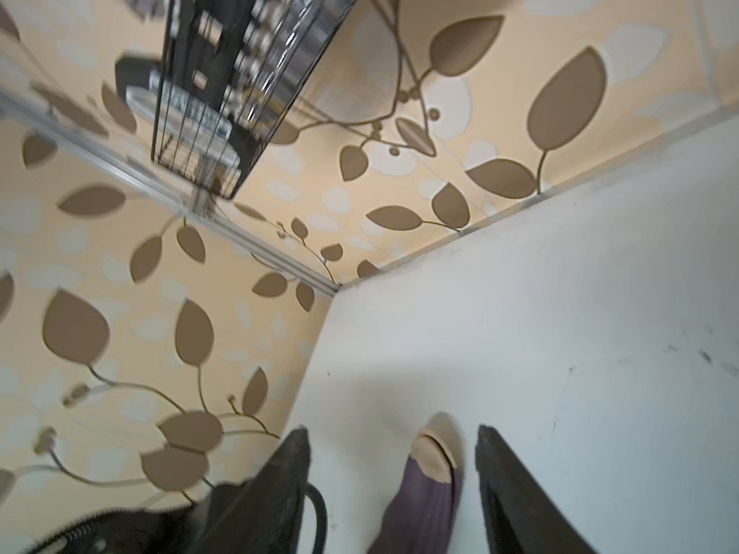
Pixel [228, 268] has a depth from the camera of 0.88 m.
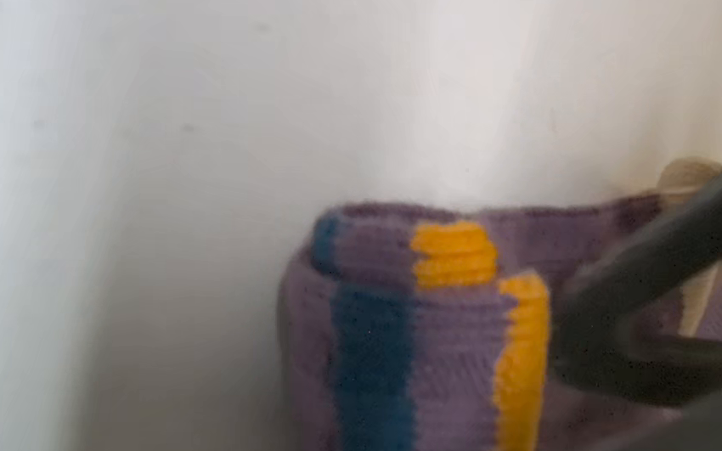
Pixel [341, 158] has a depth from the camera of 0.09 m.
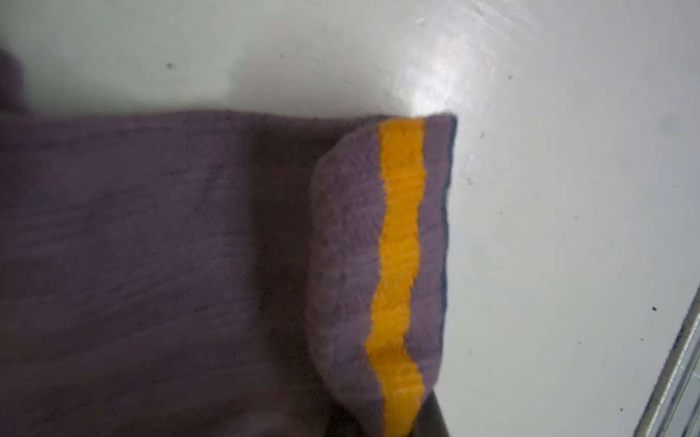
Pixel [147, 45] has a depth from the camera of 0.08 m.
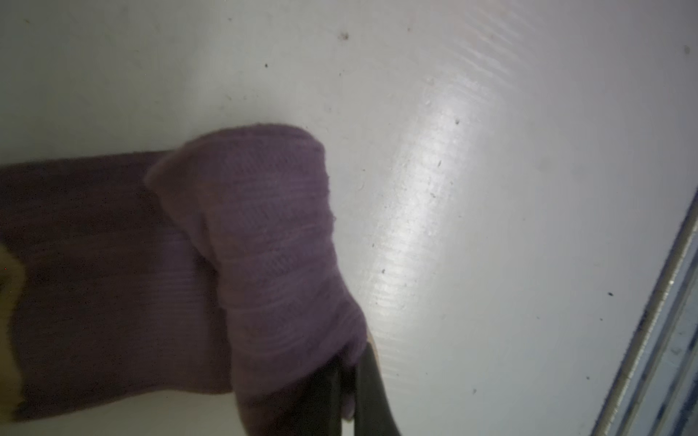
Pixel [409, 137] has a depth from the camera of 0.11 m.
